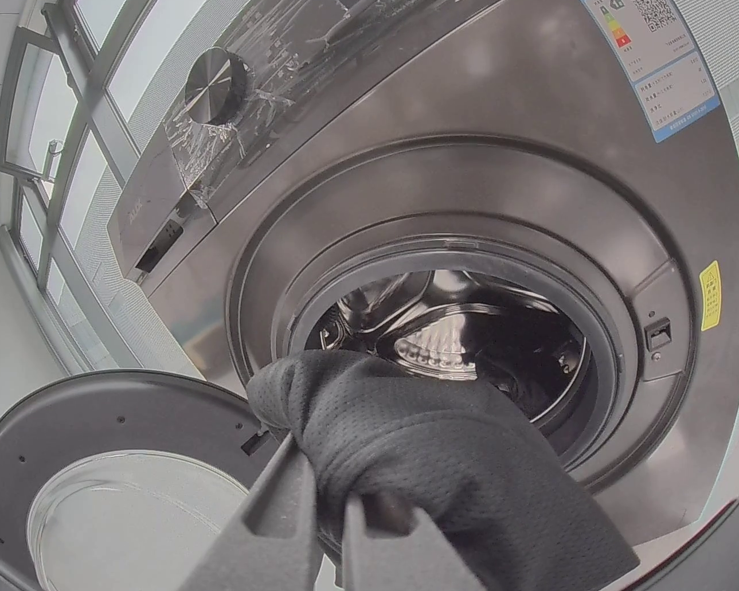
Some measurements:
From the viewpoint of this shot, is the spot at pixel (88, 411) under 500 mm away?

Yep

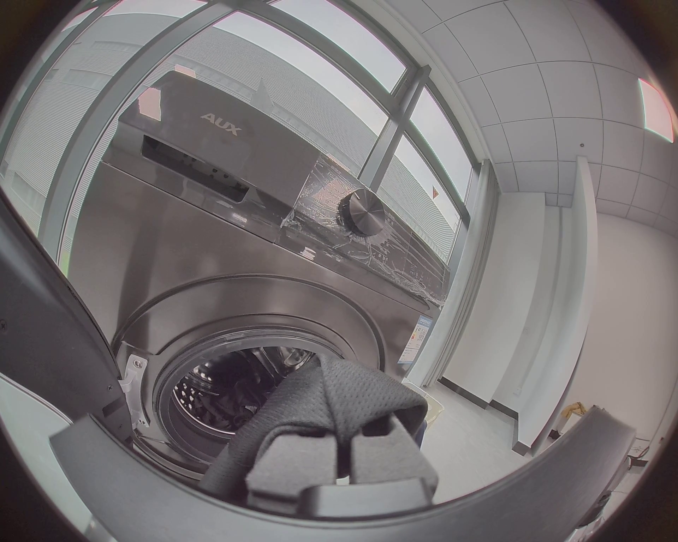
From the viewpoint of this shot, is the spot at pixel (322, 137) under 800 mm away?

Nope

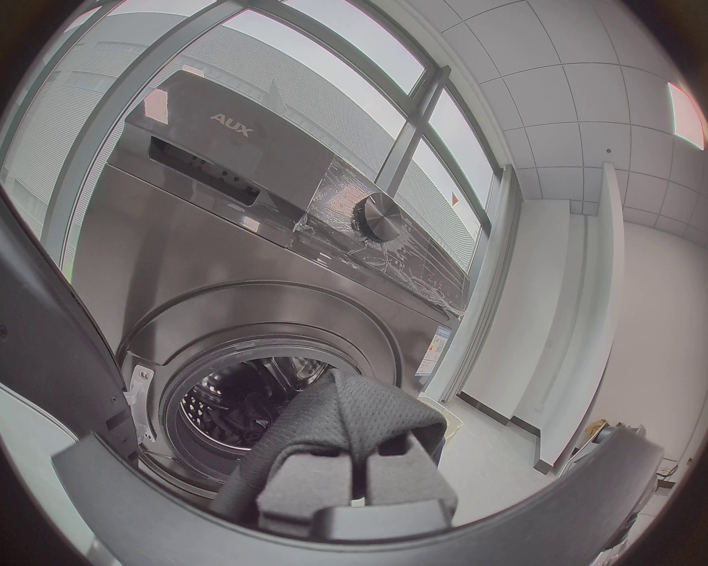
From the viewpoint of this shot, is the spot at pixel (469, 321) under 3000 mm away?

Yep

